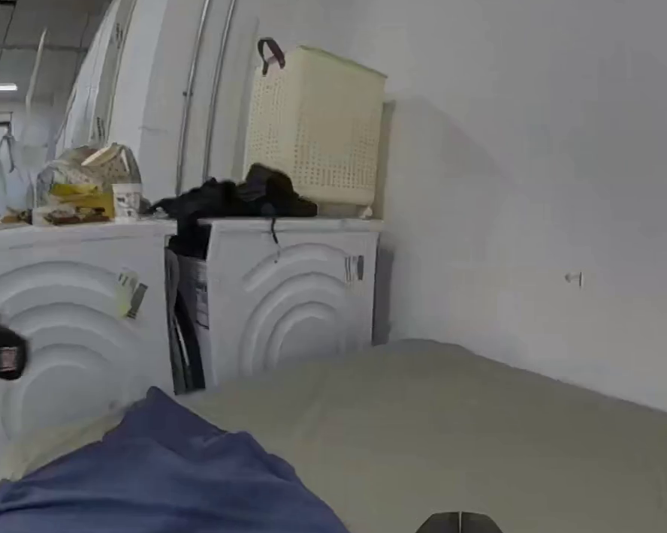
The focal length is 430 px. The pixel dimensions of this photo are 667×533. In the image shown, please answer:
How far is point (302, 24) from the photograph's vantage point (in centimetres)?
200.0

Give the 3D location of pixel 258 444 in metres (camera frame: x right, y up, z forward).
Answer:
(-0.132, -0.274, 0.643)

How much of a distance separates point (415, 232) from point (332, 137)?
41.6cm

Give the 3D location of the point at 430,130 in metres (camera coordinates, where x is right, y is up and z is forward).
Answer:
(0.299, 0.453, 1.354)

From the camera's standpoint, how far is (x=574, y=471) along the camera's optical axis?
529 millimetres

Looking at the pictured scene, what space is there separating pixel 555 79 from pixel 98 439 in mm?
1329

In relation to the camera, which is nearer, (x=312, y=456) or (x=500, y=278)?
(x=312, y=456)

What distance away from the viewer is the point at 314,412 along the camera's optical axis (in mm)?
769

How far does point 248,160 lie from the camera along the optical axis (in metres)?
1.347

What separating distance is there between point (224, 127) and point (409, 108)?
0.895 m

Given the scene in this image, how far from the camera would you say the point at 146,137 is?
1.691 metres

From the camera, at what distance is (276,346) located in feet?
3.743

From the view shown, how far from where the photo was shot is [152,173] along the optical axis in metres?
1.746

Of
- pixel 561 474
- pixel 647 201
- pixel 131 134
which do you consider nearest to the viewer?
pixel 561 474

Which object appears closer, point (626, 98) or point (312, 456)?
point (312, 456)

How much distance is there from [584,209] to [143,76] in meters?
1.761

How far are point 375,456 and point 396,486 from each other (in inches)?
3.48

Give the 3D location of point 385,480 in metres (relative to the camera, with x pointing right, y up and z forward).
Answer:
(0.061, -0.298, 0.548)

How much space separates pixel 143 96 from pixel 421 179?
1.217m

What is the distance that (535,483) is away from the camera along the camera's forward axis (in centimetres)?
51.1

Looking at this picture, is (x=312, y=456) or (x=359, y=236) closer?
(x=312, y=456)

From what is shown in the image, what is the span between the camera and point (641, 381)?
81.9 cm

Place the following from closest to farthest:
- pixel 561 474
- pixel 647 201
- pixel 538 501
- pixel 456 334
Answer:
pixel 538 501 < pixel 561 474 < pixel 647 201 < pixel 456 334
